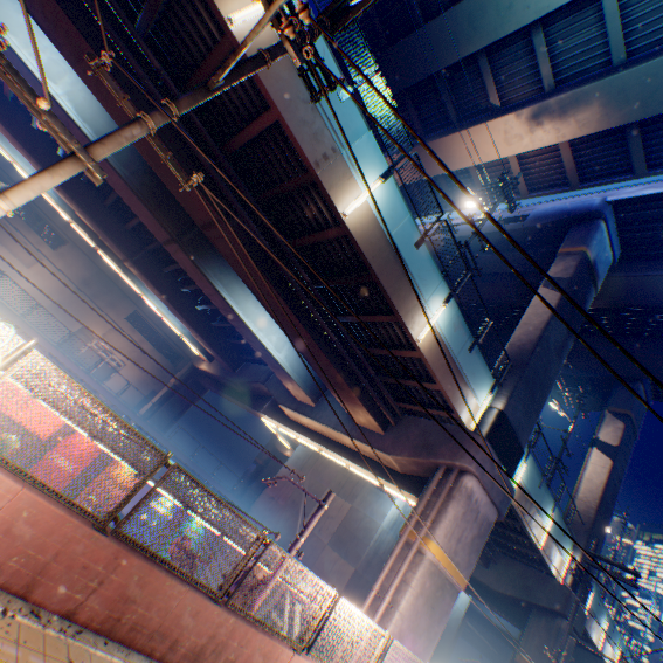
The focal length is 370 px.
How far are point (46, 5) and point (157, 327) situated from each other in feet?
133

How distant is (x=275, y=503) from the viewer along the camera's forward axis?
32018 mm

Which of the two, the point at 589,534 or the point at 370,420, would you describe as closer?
the point at 370,420

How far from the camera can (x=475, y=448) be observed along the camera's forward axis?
14318mm

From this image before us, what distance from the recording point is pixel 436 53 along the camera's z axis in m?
18.3

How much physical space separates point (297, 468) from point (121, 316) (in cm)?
2764

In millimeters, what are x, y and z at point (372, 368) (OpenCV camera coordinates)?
(1799, 1598, 16413)

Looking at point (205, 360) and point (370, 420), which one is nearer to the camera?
point (370, 420)

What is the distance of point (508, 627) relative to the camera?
32.1 metres

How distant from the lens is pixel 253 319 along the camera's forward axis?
1869 centimetres

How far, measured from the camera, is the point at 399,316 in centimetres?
1228

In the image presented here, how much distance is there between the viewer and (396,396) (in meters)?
17.4

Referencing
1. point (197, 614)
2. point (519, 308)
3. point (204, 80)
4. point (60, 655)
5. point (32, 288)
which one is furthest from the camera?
point (32, 288)

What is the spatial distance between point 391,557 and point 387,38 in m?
25.9

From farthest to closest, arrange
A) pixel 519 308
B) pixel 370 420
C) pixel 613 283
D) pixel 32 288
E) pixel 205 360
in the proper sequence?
pixel 32 288 → pixel 205 360 → pixel 519 308 → pixel 613 283 → pixel 370 420

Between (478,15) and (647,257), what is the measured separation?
16.7m

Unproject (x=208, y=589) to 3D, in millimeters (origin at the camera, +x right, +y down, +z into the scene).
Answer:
(-2027, 4260, 6435)

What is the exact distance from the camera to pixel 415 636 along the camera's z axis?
12.8 metres

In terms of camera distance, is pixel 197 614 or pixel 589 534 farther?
pixel 589 534

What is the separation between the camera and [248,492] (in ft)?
141

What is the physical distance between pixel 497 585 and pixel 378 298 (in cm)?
2062

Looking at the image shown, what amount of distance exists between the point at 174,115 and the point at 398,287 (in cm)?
848

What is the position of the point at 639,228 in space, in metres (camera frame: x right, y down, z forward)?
(17.82, -5.99, 21.15)
